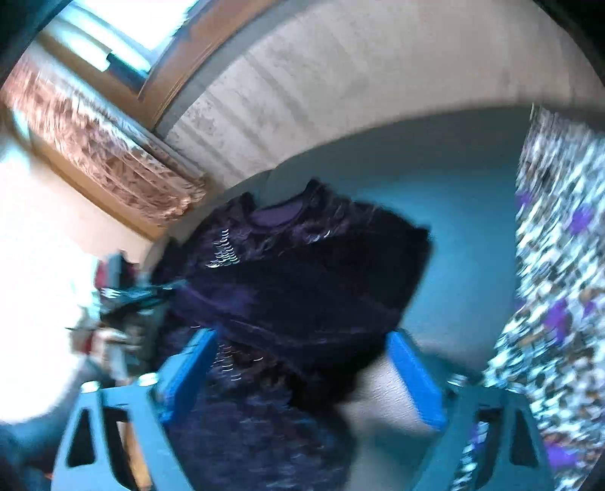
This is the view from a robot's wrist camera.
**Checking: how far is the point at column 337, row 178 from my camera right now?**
~32 centimetres

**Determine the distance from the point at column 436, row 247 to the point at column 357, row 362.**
~13 centimetres

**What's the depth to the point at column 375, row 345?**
~18 centimetres

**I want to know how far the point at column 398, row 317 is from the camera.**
~19 centimetres

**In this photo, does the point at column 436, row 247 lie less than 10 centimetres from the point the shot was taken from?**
no

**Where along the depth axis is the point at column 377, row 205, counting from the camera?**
~25 centimetres

